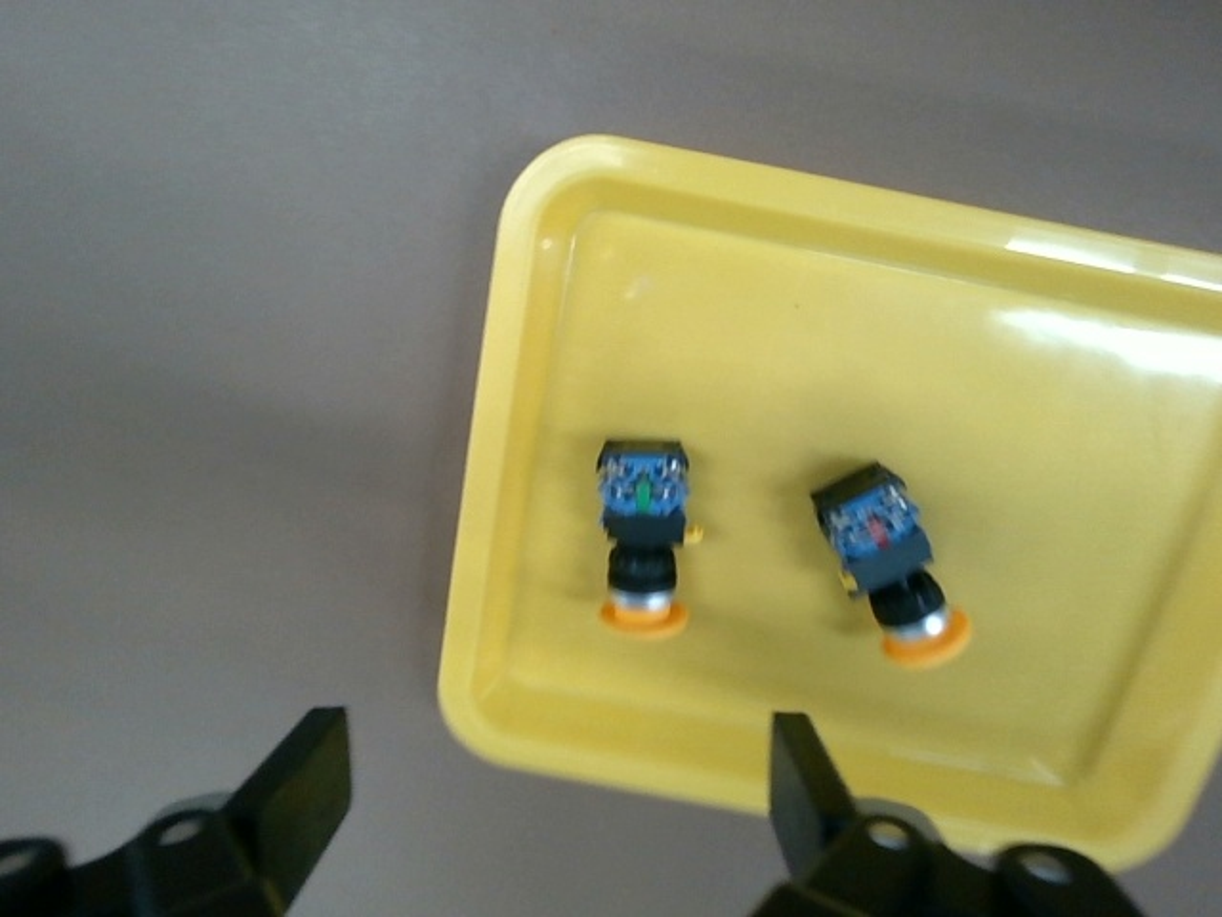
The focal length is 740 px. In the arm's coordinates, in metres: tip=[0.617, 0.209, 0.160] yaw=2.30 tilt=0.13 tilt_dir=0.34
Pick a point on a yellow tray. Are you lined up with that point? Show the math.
Yellow tray: at (799, 325)
Going straight down, the gripper lands at: (602, 528)
Offset right in the picture ≈ 0.081 m
Offset up in the picture ≈ 0.078 m
Picture right, in the arm's axes = (cos(yaw), sin(yaw)) = (cos(2.30), sin(2.30)) = (-0.666, 0.746)
Picture up, in the arm's axes = (-sin(yaw), cos(yaw)) = (-0.746, -0.666)
Move = offset right × picture right + offset up × picture up = 0.081 × (-0.666, 0.746) + 0.078 × (-0.746, -0.666) = (-0.112, 0.008) m
New position = tip + move = (0.617, 0.209) + (-0.112, 0.008) = (0.505, 0.217) m
Length of the move = √((-0.112)² + 0.008²) = 0.112 m
Lined up (within 0.02 m)? 0.112 ≥ 0.02, so no
